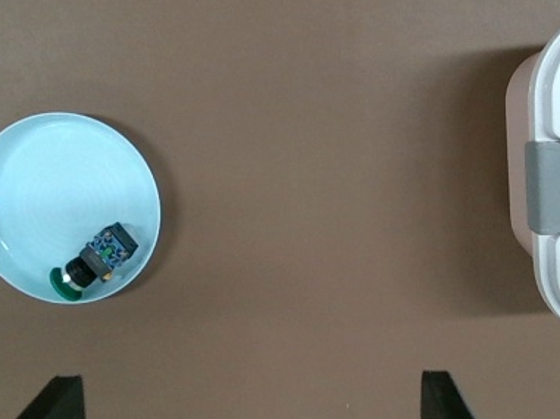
How far left or right should I steer the arm to line up with the light blue plate at (x=58, y=177)? I need it in cm. Answer in a sentence.
Answer:
The left-right offset of the light blue plate at (x=58, y=177) with respect to the end effector is 21.8 cm to the left.
Should the gripper go up or down in the onboard camera view so it's aimed squarely at the light blue plate at (x=58, y=177)? Answer in a sentence.
Answer:
Judging by the wrist camera, the tool tip reaches alignment with the light blue plate at (x=58, y=177) by moving up.
how much further forward from fingertips to the light blue plate at (x=58, y=177)
I need it in cm. Answer in a sentence.
Answer:
Along where the gripper points, the separation between its tips and the light blue plate at (x=58, y=177) is 39.0 cm.
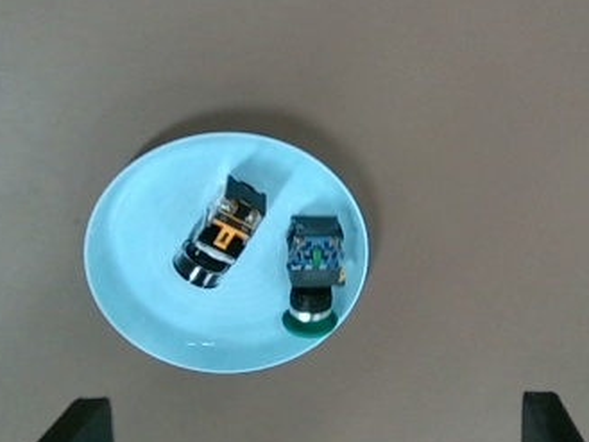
How far left or right should I steer the arm to line up with the light blue plate at (x=226, y=330)? I need it in cm. Answer in a sentence.
Answer:
The left-right offset of the light blue plate at (x=226, y=330) with respect to the end effector is 9.1 cm to the left.
how much further forward from fingertips to the light blue plate at (x=226, y=330)
I need it in cm. Answer in a sentence.
Answer:
Along where the gripper points, the separation between its tips and the light blue plate at (x=226, y=330) is 33.0 cm.
